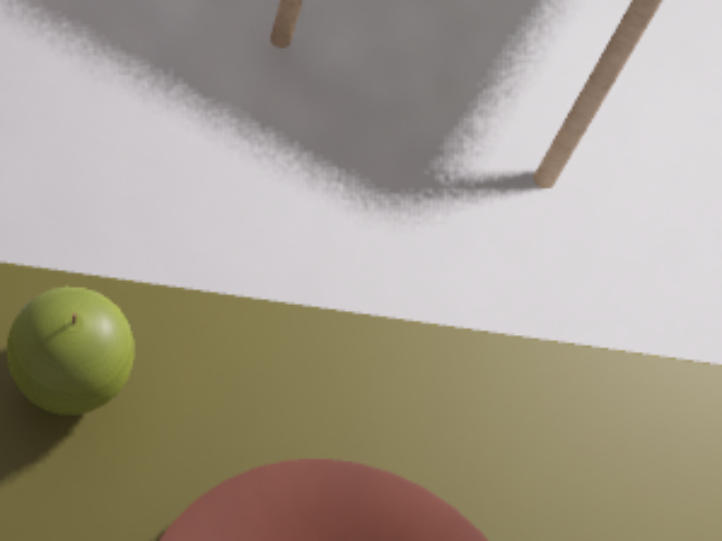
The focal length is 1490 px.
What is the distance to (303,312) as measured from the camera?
1.019m

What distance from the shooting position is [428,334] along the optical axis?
1032 mm

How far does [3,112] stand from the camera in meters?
1.800

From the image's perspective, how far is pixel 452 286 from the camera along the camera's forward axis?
1.815 meters
